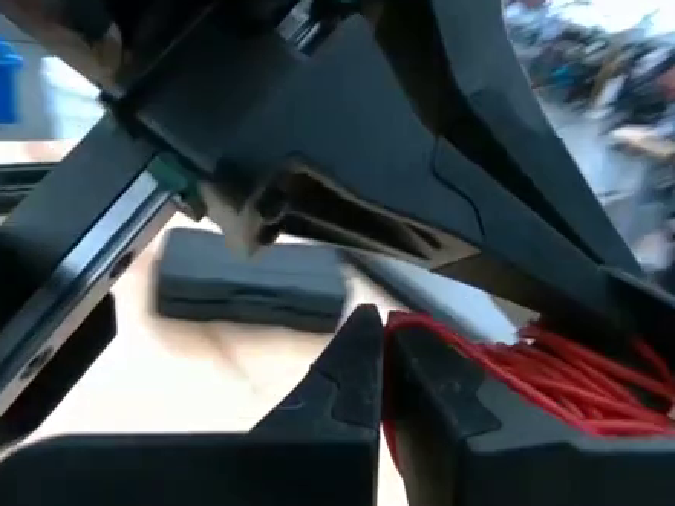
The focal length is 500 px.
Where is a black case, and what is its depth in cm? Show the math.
Location: (279, 288)
Opposite edges: (157, 270), (346, 291)
Span in pixels = sqrt((346 - 157)^2 + (291 - 270)^2) = 190 px
True span: about 14.8 cm
Depth = focal length * true span / span in pixels = 500 * 14.8 / 190 = 38.9 cm
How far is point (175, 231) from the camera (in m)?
0.43
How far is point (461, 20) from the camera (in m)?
0.08
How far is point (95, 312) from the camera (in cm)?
10.2
